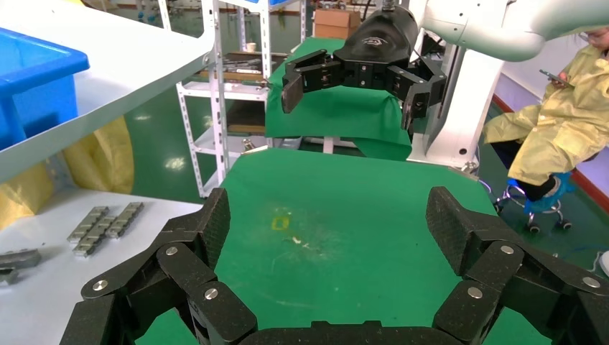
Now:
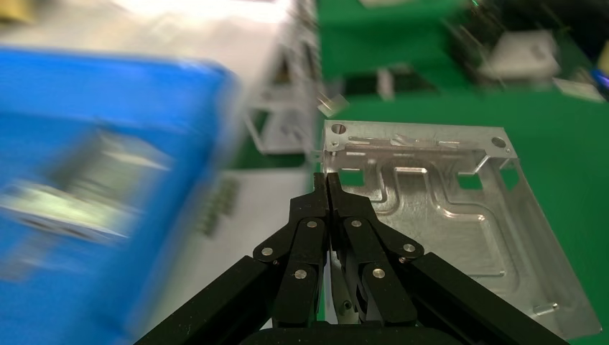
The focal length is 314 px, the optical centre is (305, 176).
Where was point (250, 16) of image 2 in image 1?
[154, 51]
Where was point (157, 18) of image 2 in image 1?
[63, 30]
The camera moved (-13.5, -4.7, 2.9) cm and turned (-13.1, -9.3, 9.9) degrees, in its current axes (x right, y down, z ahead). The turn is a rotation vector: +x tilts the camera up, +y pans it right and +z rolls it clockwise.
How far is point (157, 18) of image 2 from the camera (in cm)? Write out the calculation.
Match in image 1: (63, 30)
Lens distortion: small
Corrected for the turn = (63, 30) rotated by (13.1, 9.3, -9.9) degrees = (86, -2)
Disparity in x = 86 - 157 = -71 px
Pixels from centre = 86 - 305 = -219 px
Depth = (focal length × move right - pixels from centre × move ahead) / disparity = (314 × (-13.5) - (-219) × 2.9) / (-71) = (-4239 - (-635.1)) / (-71) = -3603.9 / (-71) = 50.8 cm
